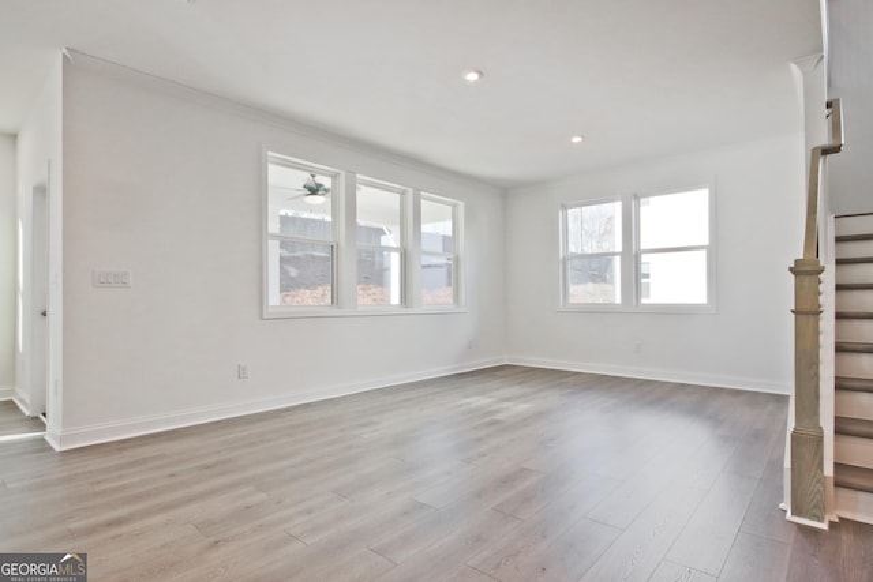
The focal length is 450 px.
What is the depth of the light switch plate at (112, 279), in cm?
326.7
